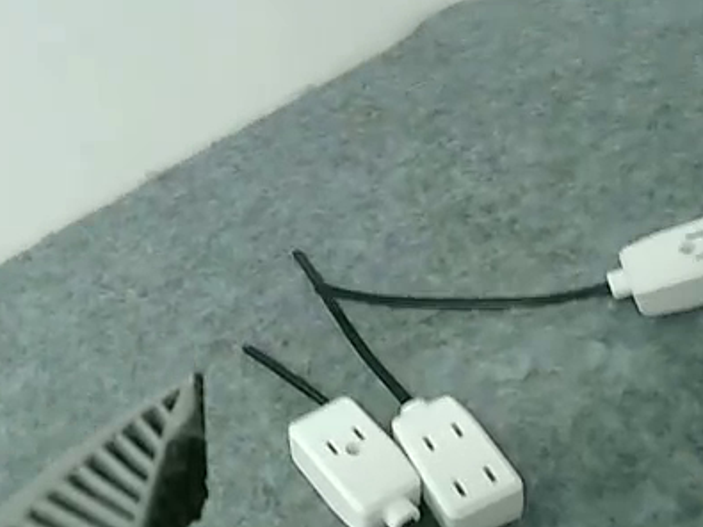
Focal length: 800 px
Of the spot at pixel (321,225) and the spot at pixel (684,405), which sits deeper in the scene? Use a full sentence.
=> Depth comparison of the spot at pixel (321,225) and the spot at pixel (684,405): the farther is the spot at pixel (321,225).
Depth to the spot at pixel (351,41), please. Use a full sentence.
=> The camera depth at the spot at pixel (351,41) is 55.8 cm.
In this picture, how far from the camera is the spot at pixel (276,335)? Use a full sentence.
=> The distance between the lens and the spot at pixel (276,335) is 38.0 cm.
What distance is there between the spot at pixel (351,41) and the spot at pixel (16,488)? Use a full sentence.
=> The segment joining the spot at pixel (351,41) and the spot at pixel (16,488) has a length of 36.1 cm.
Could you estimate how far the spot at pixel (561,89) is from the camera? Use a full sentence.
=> Along the camera's viewing axis, the spot at pixel (561,89) is 45.2 cm out.
